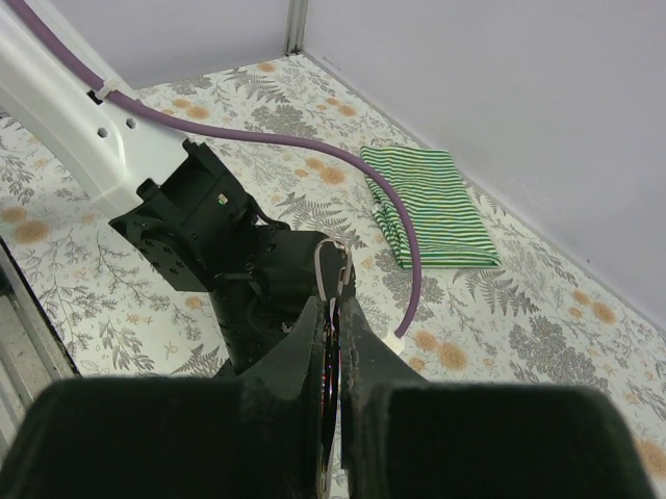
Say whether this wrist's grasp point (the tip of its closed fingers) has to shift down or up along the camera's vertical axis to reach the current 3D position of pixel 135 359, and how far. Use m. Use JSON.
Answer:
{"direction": "down", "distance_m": 0.100}

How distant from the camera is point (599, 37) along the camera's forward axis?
0.57 m

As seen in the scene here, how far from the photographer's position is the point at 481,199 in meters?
0.78

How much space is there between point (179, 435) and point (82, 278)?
56.0cm

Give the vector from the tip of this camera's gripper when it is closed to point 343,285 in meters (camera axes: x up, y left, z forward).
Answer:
(-0.003, -0.006, 0.131)

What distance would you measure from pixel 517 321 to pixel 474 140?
14.54 inches

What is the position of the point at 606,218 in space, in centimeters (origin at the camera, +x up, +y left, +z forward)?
(6.0, -45.3, 67.8)

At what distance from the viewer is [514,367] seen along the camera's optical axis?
1.829ft

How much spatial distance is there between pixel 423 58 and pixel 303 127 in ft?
0.88

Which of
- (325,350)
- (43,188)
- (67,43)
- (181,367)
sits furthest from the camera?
(43,188)

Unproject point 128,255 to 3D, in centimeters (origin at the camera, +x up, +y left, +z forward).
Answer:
(-0.1, 27.5, 53.5)

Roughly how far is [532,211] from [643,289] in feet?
0.73

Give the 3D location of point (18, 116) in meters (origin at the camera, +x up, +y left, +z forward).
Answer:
(0.076, 0.176, 0.222)

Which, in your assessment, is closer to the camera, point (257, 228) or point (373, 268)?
point (257, 228)

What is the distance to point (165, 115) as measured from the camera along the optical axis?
0.821 ft

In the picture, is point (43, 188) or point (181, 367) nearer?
point (181, 367)

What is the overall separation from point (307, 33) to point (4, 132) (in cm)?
66.7

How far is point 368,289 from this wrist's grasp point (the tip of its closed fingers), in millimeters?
441

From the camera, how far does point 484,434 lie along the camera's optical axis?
0.104ft

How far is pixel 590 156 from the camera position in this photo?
0.65 m

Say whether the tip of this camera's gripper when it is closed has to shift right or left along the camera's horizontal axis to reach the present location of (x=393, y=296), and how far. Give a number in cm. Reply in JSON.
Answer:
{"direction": "right", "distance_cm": 8.3}

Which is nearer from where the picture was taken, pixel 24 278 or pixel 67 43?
pixel 67 43

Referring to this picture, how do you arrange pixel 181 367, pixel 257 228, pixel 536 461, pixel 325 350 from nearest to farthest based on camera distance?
pixel 536 461
pixel 325 350
pixel 257 228
pixel 181 367

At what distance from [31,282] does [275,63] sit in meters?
0.68

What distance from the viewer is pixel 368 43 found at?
863mm

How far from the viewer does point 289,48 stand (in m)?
1.01

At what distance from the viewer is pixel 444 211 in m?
0.71
